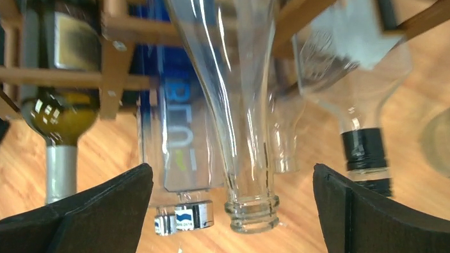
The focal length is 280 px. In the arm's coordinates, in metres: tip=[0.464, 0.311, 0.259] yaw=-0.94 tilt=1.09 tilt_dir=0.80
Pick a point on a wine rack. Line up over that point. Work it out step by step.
Wine rack: pixel (129, 31)
Where the gripper would land: (238, 170)
Offset right in the picture ≈ -0.073 m
Offset up in the picture ≈ 0.093 m
Picture right, in the arm's axes = (cos(yaw), sin(yaw)) = (cos(-0.94), sin(-0.94)) = (0.590, -0.808)
Picture up, in the arm's axes = (-sin(yaw), cos(yaw)) = (0.808, 0.590)
Move = offset right × picture right + offset up × picture up = -0.073 × (0.590, -0.808) + 0.093 × (0.808, 0.590) = (0.032, 0.114) m
Target = tip + move = (0.464, 0.311) + (0.032, 0.114) = (0.496, 0.425) m
Length of the move = √(0.032² + 0.114²) = 0.118 m
Lined up before the move (within 0.02 m)? 0.118 ≥ 0.02, so no
